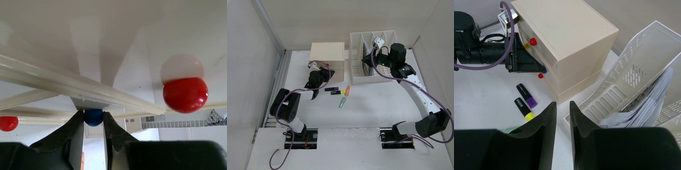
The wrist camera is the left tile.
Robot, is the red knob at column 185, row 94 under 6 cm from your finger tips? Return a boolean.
false
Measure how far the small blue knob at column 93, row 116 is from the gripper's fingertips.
1.0 cm away.
